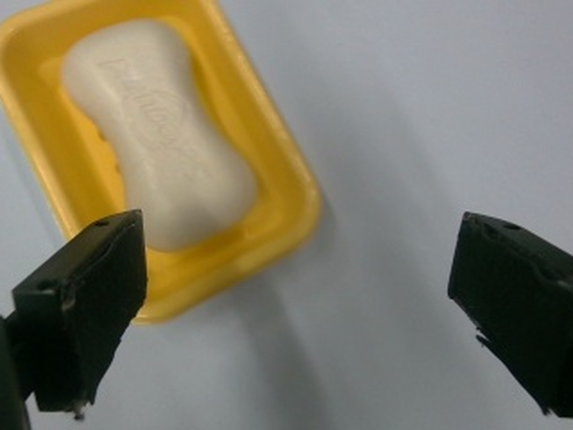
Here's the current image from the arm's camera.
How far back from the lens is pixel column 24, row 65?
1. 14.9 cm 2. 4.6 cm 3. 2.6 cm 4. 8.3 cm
1
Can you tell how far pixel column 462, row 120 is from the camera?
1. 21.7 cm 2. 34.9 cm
1
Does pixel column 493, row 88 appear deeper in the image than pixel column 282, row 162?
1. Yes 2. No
1
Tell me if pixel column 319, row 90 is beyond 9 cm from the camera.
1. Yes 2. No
1
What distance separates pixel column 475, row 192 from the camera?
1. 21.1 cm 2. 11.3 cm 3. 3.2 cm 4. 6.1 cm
1
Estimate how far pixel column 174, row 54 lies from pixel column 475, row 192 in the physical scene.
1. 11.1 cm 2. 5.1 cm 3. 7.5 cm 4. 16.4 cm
4
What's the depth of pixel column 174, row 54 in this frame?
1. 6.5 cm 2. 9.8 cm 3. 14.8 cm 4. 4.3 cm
3
